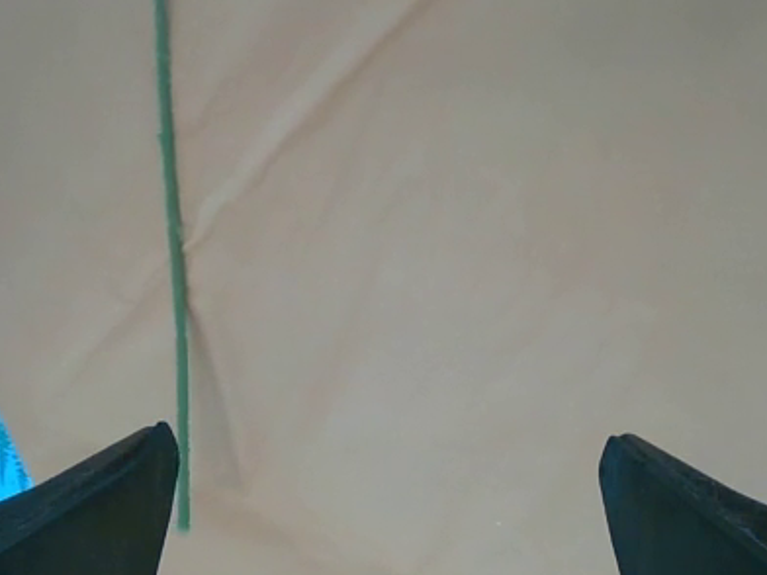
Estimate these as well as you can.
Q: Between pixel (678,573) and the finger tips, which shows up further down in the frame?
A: In the frame, pixel (678,573) appears further down.
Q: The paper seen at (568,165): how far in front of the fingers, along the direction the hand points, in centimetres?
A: Around 15 cm to go.
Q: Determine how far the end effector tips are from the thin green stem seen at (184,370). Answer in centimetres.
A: About 24 cm straight-line.
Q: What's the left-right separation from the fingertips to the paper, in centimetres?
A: 6 cm to the right or so.
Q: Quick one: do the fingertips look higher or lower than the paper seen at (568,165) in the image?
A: The fingertips are lower in the image.
